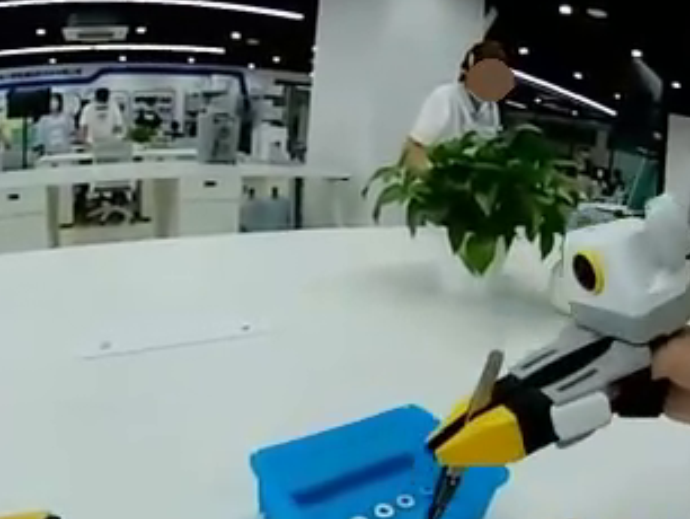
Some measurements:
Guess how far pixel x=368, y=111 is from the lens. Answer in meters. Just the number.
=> 2.970
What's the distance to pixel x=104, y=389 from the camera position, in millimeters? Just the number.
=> 462
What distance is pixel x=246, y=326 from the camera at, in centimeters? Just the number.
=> 66.6
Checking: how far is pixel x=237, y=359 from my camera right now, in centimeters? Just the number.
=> 56.6
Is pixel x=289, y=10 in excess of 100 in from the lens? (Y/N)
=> Y.
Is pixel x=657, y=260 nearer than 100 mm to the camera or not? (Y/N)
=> N.
